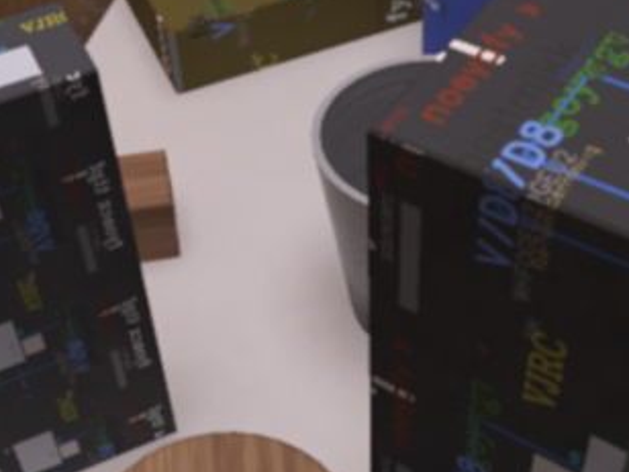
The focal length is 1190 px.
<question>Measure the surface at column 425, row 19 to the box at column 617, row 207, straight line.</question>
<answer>34.3 cm.</answer>
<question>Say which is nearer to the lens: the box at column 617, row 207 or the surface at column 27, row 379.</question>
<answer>The box at column 617, row 207.</answer>
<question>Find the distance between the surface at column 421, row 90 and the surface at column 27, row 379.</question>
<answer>19.8 cm.</answer>
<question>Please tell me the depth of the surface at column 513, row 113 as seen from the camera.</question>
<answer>23.1 cm.</answer>
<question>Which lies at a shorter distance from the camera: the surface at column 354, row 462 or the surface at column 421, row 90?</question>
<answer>The surface at column 421, row 90.</answer>
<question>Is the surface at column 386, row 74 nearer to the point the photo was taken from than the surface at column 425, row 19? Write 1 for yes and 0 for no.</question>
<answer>1</answer>
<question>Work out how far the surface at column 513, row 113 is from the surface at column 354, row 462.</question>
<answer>22.2 cm.</answer>
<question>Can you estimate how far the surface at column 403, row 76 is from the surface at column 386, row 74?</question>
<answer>0.7 cm.</answer>
